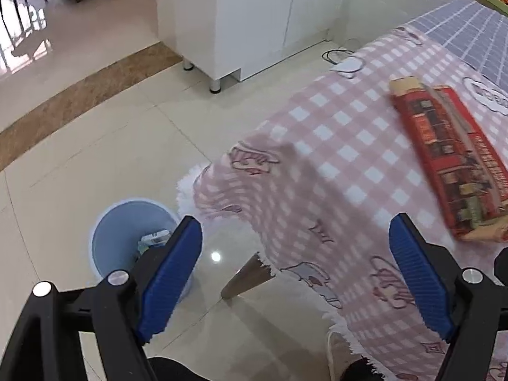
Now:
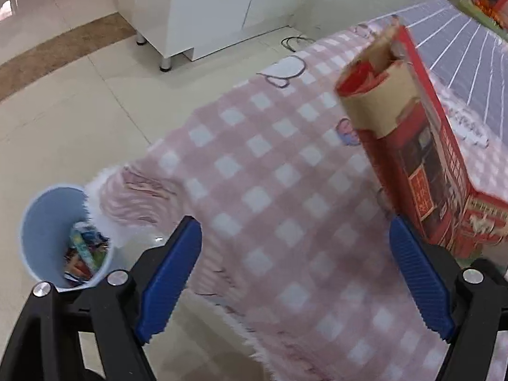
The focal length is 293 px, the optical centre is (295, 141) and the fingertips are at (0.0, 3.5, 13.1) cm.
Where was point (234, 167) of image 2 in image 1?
[328, 133]
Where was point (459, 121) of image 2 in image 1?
[490, 98]
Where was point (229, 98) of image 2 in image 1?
[313, 87]
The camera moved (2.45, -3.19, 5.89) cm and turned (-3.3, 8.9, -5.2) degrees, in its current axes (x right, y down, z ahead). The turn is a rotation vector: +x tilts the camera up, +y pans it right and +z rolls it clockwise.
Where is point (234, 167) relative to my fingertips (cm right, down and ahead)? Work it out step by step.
In image 1: (328, 133)
Lens distortion: small
Corrected for the turn = (328, 133) rotated by (3.3, -8.9, 5.2) degrees = (284, 117)
Shift in x = 284 − 234 = 50 px
Pixels from centre = 284 − 295 = -11 px
Depth = (focal length × move right − pixels from centre × move ahead) ÷ shift = (293 × 2.45 − (-11) × 5.89) ÷ 50 = (717.85 − (-64.79)) ÷ 50 = 782.64 ÷ 50 = 15.7 cm
Right of the camera = (x − centre x) × depth ÷ focal length = (234 − 295) × 15.7 ÷ 293 = -3.3 cm
Down from the camera = (y − centre y) × depth ÷ focal length = (167 − 141) × 15.7 ÷ 293 = 1.4 cm
Offset = (right, down, depth) − fingertips = (-3.3, 1.4, 15.7) − (0.0, 3.5, 13.1) = (-3.3, -2.1, 2.6) cm
If I closed now, would that point be between the fingertips? no
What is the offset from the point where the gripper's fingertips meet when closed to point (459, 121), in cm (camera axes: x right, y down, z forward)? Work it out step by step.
In image 1: (490, 98)
Lens distortion: too large to triangulate
Depth ≈ 28.8 cm
Right of the camera ≈ 18.2 cm
Down from the camera ≈ -2.2 cm
Offset = (right, down, depth) − fingertips = (18.2, -2.2, 28.8) − (0.0, 3.5, 13.1) = (18.2, -5.7, 15.7) cm
If I closed now, would that point be between the fingertips? no
